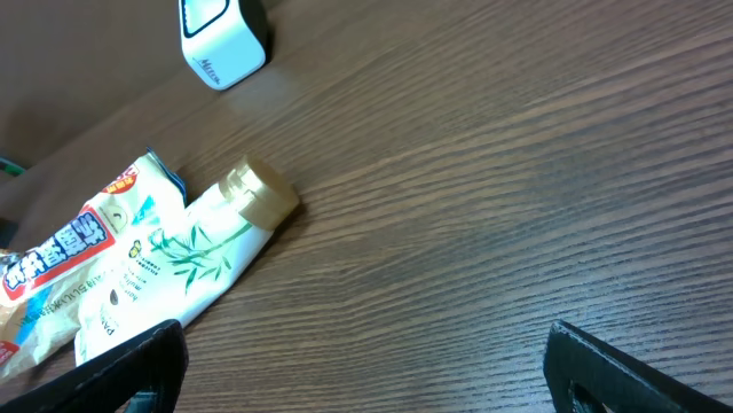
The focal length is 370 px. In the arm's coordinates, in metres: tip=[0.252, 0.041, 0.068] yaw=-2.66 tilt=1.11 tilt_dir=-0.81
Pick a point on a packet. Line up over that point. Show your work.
Packet: pixel (49, 275)
Spot straight below the gripper: (458, 389)
Offset right in the picture ≈ -0.308 m
Offset up in the picture ≈ 0.095 m
Picture right, in the arm's axes = (cos(yaw), sin(yaw)) = (cos(-2.66), sin(-2.66)) = (-0.886, -0.463)
Picture up, in the arm's axes = (-sin(yaw), cos(yaw)) = (0.463, -0.886)
Move = offset right * picture right + offset up * picture up = -0.308 * (-0.886, -0.463) + 0.095 * (0.463, -0.886) = (0.317, 0.058) m
Goal = tip + move = (0.252, 0.041) + (0.317, 0.058) = (0.569, 0.099) m
Distance to move = sqrt(0.317^2 + 0.058^2) = 0.322 m
Lined up before the move (within 0.02 m)? 0.322 >= 0.02, so no
